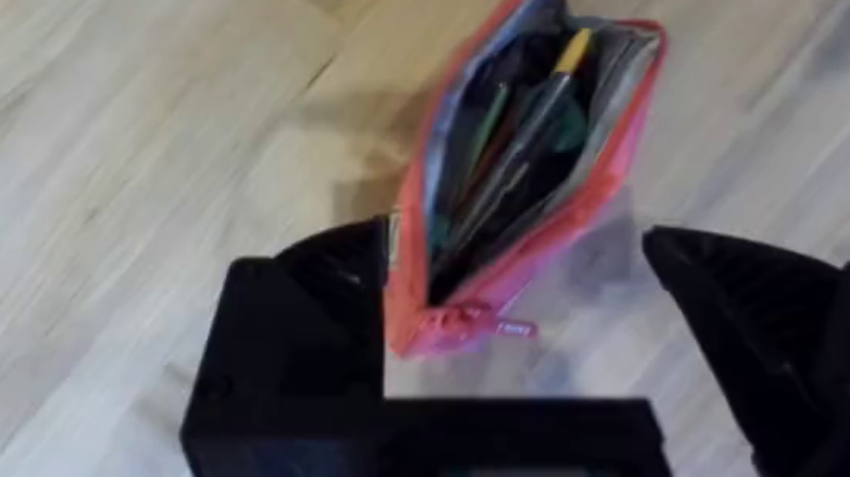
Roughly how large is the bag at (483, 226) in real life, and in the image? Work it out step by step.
True size ≈ 20.9 cm
Edge pixels: (420, 353), (588, 17)
Apparent size = √((588 - 420)² + (353 - 17)²) = 376 px
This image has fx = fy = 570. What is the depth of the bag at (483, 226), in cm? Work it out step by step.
Depth = focal length × true size / apparent size = 570 × 20.9 / 376 = 31.7 cm
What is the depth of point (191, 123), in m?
0.369
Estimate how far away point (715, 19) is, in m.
0.361
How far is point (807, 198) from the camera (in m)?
0.362
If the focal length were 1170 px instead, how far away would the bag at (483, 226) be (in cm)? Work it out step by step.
Depth = focal length × true size / apparent size = 1170 × 20.9 / 376 = 65.0 cm
